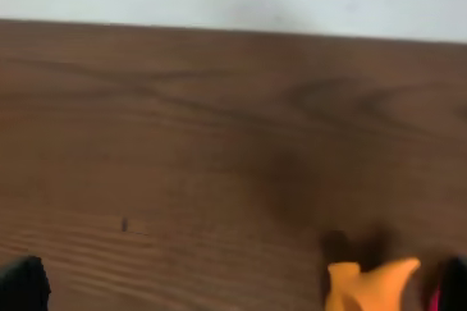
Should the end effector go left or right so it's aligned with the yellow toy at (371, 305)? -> Hmm, right.
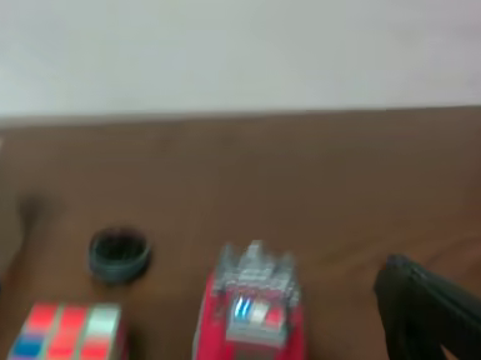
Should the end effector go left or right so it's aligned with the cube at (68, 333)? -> Hmm, left.
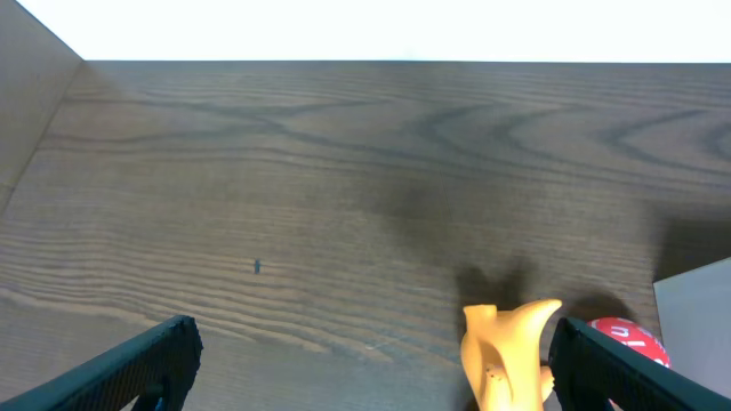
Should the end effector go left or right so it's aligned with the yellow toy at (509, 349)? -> Hmm, right.
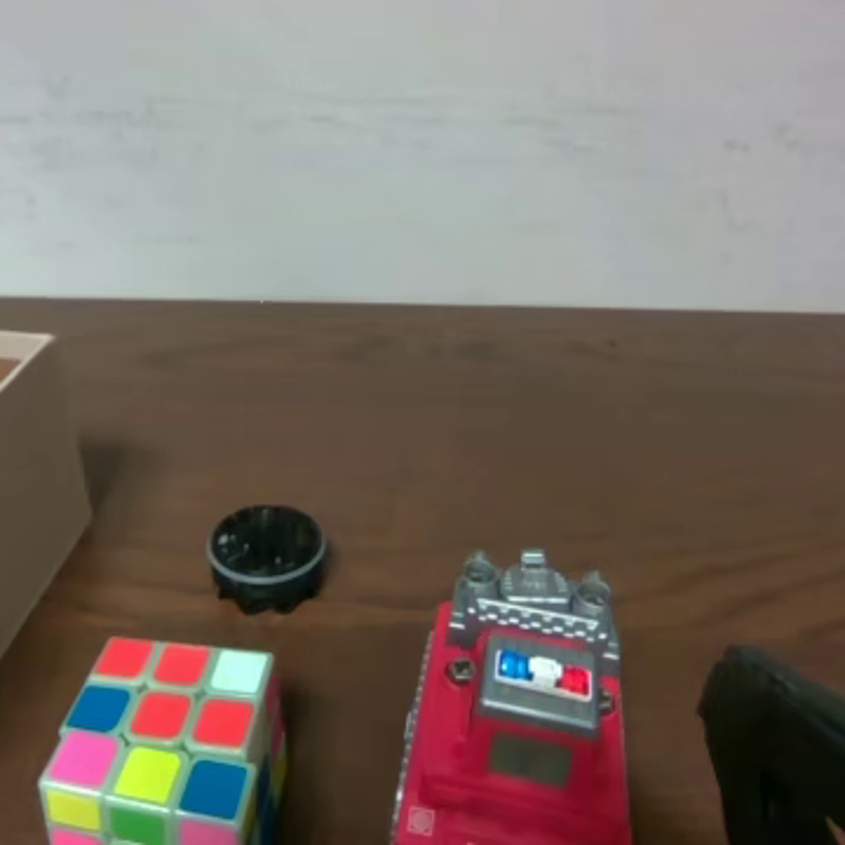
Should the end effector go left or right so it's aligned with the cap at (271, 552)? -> Hmm, left.
